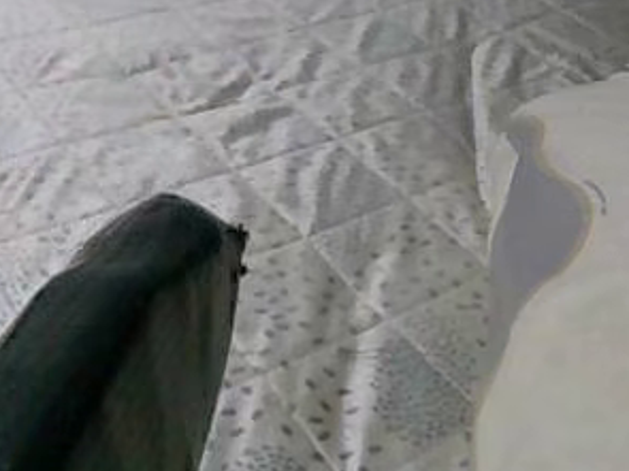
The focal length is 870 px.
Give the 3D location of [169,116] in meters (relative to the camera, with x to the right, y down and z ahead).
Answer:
(-0.117, -0.099, 0.750)

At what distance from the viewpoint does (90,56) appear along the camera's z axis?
2.706ft

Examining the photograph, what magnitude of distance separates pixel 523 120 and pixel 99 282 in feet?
1.795

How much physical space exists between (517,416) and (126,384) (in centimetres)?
34.0

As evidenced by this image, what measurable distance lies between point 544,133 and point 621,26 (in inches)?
16.61

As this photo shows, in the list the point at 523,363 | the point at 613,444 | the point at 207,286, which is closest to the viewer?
the point at 207,286

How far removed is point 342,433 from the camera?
50.6 cm

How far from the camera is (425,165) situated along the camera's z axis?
706 millimetres

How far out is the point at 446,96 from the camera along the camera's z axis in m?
0.784

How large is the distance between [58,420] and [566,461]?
0.319m

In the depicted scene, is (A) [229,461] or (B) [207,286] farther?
(A) [229,461]

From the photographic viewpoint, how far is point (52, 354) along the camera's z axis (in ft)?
0.229

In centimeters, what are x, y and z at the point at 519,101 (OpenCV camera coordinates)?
(18.6, -12.3, 78.1)

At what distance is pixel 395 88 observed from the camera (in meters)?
0.795

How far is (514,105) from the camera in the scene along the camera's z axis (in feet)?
2.552

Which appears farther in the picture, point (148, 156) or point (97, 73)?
point (97, 73)

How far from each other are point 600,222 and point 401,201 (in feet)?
0.804

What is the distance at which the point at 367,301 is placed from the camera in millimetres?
587

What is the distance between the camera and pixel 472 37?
0.869 meters

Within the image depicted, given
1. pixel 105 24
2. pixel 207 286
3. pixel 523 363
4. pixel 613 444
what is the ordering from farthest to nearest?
pixel 105 24 > pixel 523 363 > pixel 613 444 > pixel 207 286

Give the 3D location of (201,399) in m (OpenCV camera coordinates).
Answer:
(-0.011, 0.017, 0.094)

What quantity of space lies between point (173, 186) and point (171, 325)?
0.603 m

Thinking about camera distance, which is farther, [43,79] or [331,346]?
[43,79]
